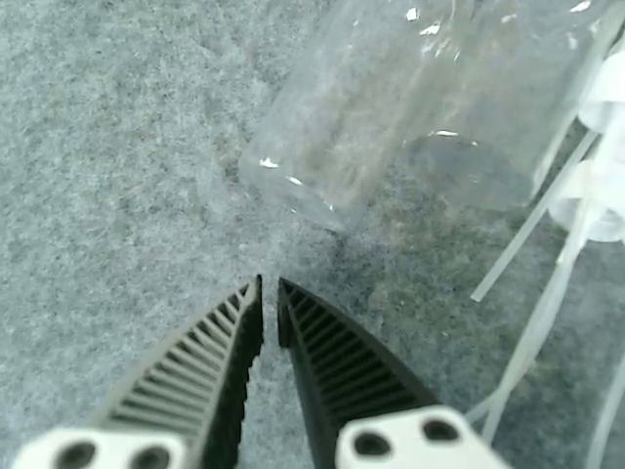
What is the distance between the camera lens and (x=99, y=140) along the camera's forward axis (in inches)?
6.63

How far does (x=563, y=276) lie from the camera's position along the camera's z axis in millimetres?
139

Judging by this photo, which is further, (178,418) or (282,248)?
(282,248)

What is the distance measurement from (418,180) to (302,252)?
47 millimetres

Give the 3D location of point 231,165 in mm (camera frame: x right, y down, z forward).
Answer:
(-29, -26, 160)

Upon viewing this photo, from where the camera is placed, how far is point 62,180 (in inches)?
6.57

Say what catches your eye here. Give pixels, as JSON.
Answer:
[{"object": "clear bottle", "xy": [391, 107]}]

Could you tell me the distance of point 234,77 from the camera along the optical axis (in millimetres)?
167

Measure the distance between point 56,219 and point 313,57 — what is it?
0.368ft

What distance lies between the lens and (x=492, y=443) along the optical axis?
5.20 inches

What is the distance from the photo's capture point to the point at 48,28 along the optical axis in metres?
0.182

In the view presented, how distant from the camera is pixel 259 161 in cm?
15.5

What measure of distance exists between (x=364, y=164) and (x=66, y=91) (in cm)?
12.2

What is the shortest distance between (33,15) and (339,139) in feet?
0.472

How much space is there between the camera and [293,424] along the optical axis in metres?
0.140

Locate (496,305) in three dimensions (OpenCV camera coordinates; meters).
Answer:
(0.059, 0.021, 0.140)

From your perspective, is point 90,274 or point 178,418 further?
point 90,274

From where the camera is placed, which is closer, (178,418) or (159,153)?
(178,418)
